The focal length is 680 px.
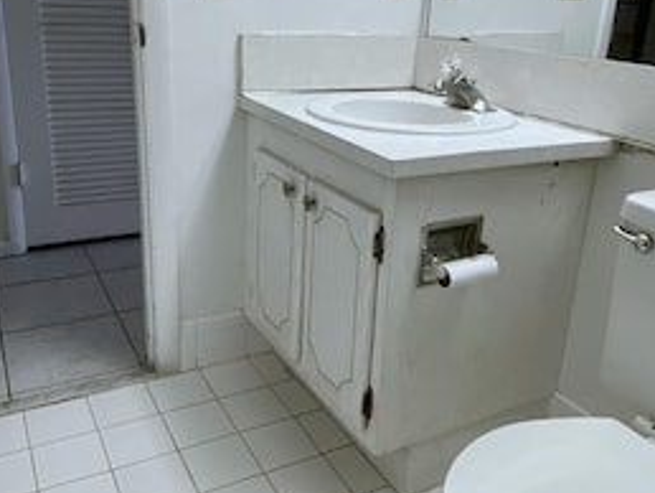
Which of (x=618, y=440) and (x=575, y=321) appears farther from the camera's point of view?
(x=575, y=321)

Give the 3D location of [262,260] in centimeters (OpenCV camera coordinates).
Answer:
(-17, 3, 172)

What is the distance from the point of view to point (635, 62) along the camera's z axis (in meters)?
1.34

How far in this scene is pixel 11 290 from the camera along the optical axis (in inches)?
89.6

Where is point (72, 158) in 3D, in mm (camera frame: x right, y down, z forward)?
(-968, -340, 2523)

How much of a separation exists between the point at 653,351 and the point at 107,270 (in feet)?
6.24

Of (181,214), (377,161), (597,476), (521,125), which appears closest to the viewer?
(597,476)

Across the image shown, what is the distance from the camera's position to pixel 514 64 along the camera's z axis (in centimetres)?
159

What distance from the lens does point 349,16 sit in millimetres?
1721

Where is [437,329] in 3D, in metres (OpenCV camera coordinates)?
(0.21, 0.15, 1.33)

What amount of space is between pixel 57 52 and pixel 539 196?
1.81 metres

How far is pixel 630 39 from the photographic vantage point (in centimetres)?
138

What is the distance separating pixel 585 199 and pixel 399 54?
68 cm

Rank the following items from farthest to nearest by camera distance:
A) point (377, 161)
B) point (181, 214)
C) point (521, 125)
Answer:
point (181, 214), point (521, 125), point (377, 161)

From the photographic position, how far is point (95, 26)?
2.38m

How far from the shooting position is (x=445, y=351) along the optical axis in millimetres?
1365

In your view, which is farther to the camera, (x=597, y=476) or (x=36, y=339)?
(x=36, y=339)

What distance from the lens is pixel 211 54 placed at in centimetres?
160

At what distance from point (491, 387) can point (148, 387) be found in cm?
89

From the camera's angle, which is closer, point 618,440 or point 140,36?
point 618,440

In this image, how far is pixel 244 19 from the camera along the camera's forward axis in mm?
1601

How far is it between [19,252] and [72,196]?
0.94 ft

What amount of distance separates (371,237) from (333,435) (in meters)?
0.63
